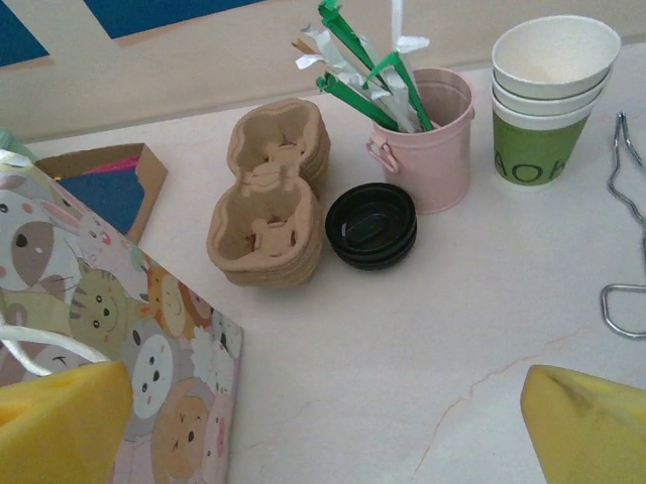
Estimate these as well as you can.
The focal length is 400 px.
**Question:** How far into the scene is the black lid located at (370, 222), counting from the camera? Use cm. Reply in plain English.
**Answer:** The distance from the camera to the black lid located at (370, 222) is 40.7 centimeters.

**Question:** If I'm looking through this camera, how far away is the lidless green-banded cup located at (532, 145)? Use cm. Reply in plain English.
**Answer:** The camera sees the lidless green-banded cup located at (532, 145) at a depth of 34.8 centimeters.

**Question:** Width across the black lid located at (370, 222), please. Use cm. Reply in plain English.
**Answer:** Edge to edge, the black lid located at (370, 222) spans 8.8 centimeters.

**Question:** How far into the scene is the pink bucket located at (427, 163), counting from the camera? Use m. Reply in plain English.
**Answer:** Along the camera's viewing axis, the pink bucket located at (427, 163) is 0.366 meters out.

